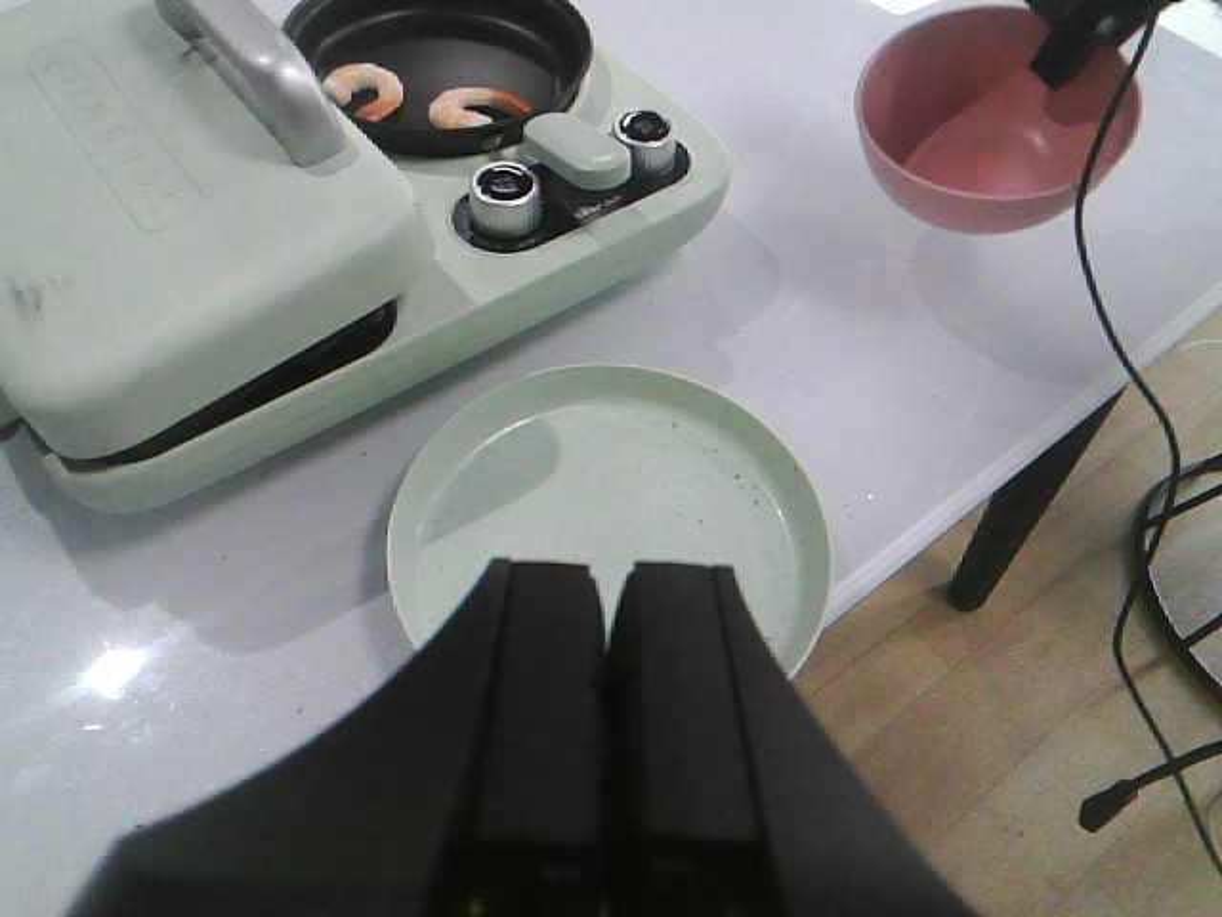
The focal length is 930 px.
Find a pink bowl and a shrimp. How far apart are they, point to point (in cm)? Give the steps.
Pink bowl: at (978, 148), depth: about 51.7 cm
Shrimp: at (346, 81), depth: about 50.1 cm
Difference in the image plane: about 34.4 cm
Depth difference = 51.7 - 50.1 = 1.6 cm
Total distance = sqrt(difference in the image plane^2 + depth difference^2) = sqrt(34.4^2 + 1.6^2) = 34.4 cm
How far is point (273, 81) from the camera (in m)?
0.353
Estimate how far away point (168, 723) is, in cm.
35.2
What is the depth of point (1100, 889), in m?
1.079
